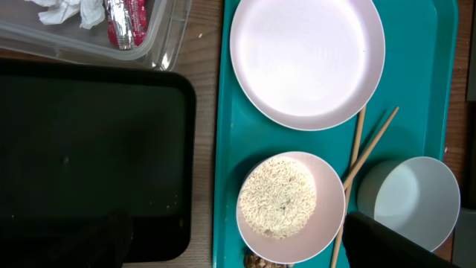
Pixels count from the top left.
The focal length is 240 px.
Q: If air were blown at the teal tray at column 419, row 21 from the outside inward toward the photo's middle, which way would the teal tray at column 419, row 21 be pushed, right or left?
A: left
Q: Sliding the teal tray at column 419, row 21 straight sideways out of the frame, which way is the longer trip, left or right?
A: left
